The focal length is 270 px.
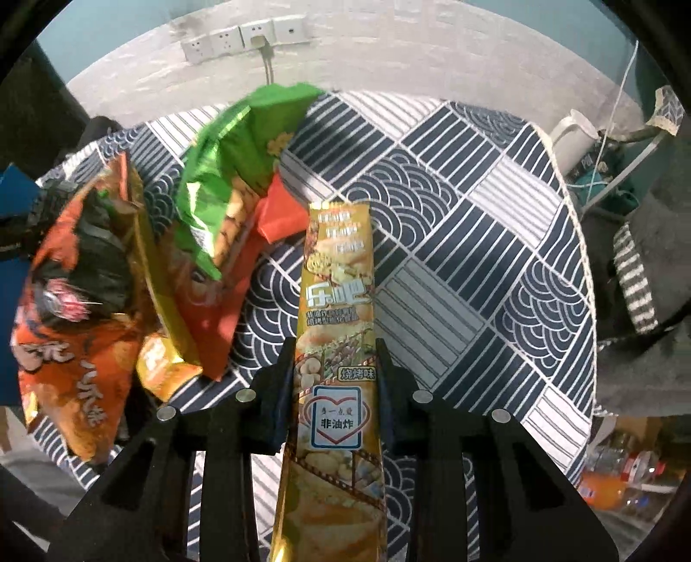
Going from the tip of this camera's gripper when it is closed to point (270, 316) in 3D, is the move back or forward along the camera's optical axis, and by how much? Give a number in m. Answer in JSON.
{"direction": "forward", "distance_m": 0.048}

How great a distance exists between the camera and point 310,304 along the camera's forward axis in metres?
0.116

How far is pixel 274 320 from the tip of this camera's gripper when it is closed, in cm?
6.3

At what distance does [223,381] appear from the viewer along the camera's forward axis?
163mm

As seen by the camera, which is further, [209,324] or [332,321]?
[209,324]

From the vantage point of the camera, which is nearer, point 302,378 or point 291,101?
point 302,378

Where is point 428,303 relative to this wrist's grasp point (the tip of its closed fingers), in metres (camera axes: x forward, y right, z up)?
(0.044, 0.063, 0.020)

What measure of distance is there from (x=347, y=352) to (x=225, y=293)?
93 mm

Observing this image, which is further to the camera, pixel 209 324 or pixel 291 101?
pixel 209 324

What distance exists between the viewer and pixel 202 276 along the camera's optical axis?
0.507 ft

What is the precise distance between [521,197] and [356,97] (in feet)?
0.566

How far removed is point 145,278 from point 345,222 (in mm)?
127

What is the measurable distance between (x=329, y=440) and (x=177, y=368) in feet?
0.304

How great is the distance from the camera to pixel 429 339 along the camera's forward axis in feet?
0.547

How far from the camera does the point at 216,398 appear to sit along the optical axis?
158 mm

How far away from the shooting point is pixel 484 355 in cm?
15.7

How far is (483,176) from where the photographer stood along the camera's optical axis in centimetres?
19.2

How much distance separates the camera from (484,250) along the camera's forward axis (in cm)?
17.7

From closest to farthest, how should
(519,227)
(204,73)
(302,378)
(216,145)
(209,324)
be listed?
(302,378) < (216,145) < (209,324) < (519,227) < (204,73)

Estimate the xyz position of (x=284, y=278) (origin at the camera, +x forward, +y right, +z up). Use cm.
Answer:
(18.4, -3.5, 0.1)

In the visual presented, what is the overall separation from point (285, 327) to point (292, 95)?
14.6cm

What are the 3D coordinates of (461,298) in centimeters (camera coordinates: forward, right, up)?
(17.1, 8.9, -1.3)

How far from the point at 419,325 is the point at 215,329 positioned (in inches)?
5.23

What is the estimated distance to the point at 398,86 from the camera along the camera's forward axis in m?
0.594

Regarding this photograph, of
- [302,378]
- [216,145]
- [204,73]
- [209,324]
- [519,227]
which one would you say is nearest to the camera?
[302,378]

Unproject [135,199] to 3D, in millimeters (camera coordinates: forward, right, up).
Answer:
(147, -143, 57)

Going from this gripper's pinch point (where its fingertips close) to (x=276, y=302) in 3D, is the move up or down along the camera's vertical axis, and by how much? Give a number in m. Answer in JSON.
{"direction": "up", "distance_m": 0.021}
